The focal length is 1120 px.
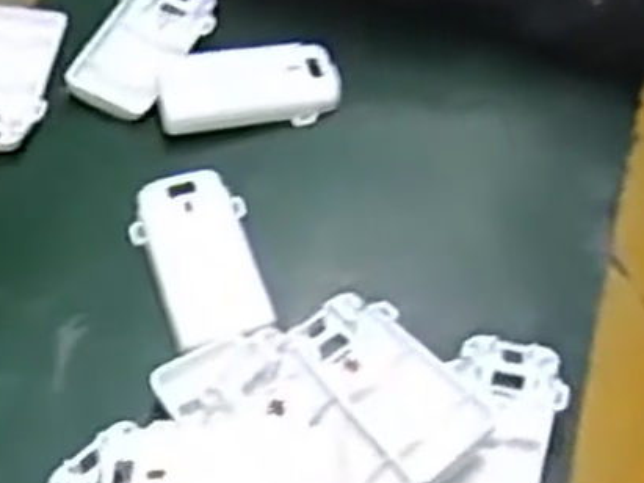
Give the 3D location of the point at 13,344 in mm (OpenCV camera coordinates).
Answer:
(-134, 44, 496)

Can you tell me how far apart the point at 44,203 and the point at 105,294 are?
62 mm

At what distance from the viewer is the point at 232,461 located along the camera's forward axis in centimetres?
44.7

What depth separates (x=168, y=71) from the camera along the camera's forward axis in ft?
1.878

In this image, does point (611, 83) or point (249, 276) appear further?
point (611, 83)

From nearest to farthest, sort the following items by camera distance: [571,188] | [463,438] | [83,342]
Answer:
[463,438]
[83,342]
[571,188]

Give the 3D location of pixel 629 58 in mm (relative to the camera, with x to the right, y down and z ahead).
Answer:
(167, -99, 596)

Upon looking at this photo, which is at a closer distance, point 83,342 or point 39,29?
point 83,342

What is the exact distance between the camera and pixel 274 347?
46.4 cm

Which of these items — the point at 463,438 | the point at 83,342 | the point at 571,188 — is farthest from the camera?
the point at 571,188

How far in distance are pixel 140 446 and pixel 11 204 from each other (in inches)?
6.01

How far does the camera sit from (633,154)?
1.922 ft

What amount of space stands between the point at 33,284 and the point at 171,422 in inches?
4.18

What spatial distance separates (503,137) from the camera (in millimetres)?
580

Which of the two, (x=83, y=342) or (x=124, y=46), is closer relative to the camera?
(x=83, y=342)

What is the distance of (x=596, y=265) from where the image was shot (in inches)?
20.80

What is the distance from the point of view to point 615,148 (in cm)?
58.7

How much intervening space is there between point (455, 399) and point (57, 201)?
0.217m

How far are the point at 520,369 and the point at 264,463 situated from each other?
0.120 meters

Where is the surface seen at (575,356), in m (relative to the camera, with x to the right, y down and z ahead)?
(0.110, 0.049, 0.487)

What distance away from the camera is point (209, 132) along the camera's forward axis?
0.570 m

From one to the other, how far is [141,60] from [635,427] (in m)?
0.303

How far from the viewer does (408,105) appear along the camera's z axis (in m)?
0.590
